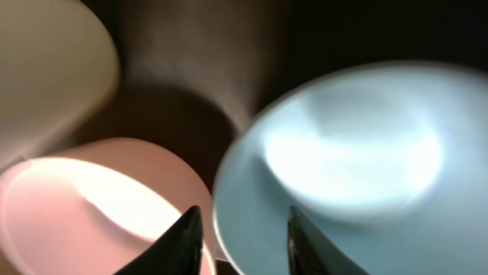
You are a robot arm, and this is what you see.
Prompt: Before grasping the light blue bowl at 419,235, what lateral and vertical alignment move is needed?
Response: right: 3.6 inches / down: 1.1 inches

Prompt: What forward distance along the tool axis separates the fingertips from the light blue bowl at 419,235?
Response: 0.9 inches

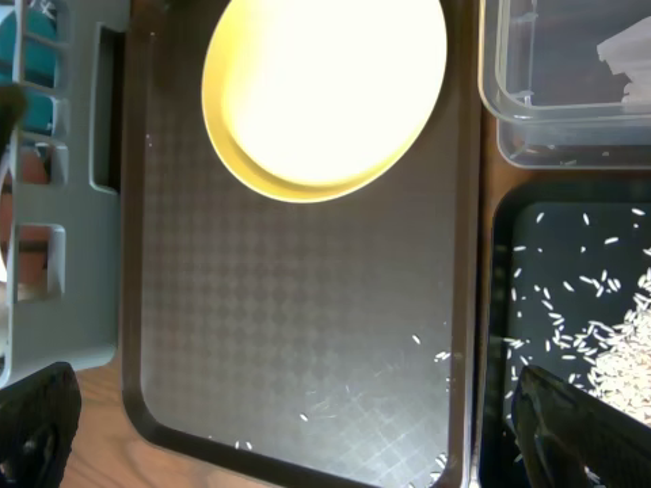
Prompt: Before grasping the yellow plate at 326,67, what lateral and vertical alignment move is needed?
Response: right: 1.0 inches / up: 2.1 inches

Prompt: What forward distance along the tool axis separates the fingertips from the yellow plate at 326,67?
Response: 10.8 inches

